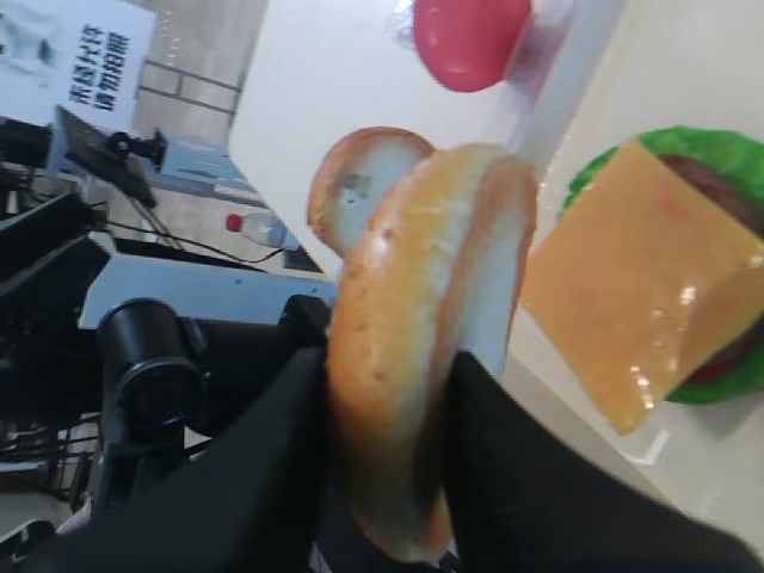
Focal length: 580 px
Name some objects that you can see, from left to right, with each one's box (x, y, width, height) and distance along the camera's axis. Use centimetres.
1. white sign: [0, 0, 155, 130], 241.1 cm
2. red tomato: [414, 0, 118, 92], 32.4 cm
3. orange cheese slice: [522, 141, 242, 291], 22.9 cm
4. green lettuce: [561, 125, 203, 280], 23.5 cm
5. brown burger patty: [659, 154, 105, 229], 22.4 cm
6. red tomato: [685, 319, 79, 65], 22.9 cm

